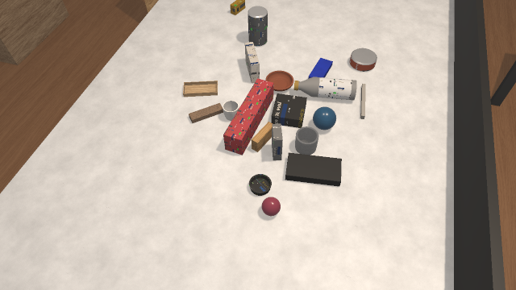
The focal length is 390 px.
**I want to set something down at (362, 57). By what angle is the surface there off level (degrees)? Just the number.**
0

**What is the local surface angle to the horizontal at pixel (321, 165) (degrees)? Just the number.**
0

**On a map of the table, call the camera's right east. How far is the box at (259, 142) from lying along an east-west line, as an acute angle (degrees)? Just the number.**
54

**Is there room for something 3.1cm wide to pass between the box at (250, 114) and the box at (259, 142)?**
No

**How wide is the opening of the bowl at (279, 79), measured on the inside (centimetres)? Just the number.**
7.9

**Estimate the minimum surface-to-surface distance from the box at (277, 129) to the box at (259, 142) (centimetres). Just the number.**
1.5

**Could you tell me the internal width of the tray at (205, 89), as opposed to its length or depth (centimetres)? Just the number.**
4.9

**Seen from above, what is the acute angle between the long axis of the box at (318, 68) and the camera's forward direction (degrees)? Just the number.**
28

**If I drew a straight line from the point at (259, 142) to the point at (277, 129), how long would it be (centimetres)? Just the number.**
7.1

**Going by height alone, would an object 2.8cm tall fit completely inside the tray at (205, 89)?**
No

